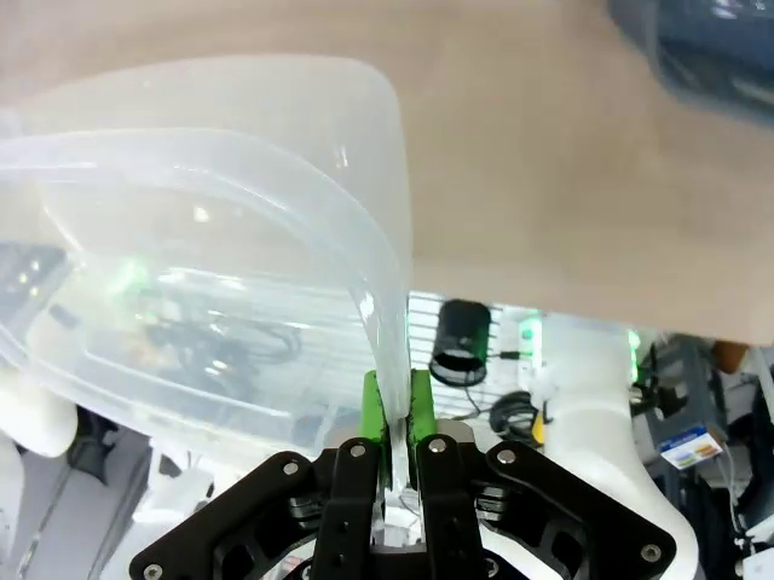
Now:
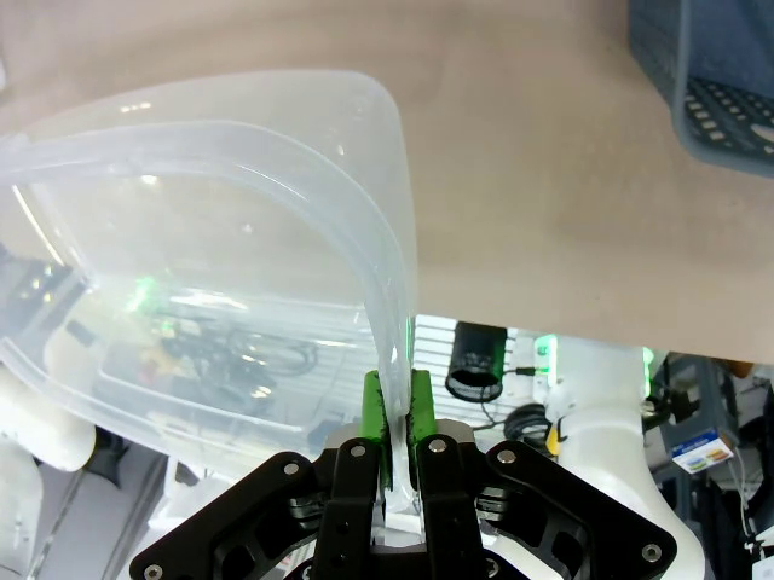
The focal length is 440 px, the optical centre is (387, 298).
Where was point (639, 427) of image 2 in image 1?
[626, 410]
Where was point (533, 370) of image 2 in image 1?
[518, 354]
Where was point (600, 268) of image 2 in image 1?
[583, 242]
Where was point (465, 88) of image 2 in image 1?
[444, 57]
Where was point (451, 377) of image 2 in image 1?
[435, 362]
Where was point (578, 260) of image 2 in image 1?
[561, 233]
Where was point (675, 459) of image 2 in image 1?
[663, 454]
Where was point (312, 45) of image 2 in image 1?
[295, 16]
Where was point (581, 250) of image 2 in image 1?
[563, 223]
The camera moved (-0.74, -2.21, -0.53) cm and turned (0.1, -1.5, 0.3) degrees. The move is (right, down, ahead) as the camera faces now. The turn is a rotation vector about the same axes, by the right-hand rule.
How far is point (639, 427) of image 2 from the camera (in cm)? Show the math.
In image 1: (626, 410)
Lens distortion: too large to triangulate
Depth by eye ≈ 43.8 cm
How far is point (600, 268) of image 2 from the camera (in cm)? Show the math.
In image 1: (583, 242)
Lens distortion: too large to triangulate
Depth by eye ≈ 34.6 cm
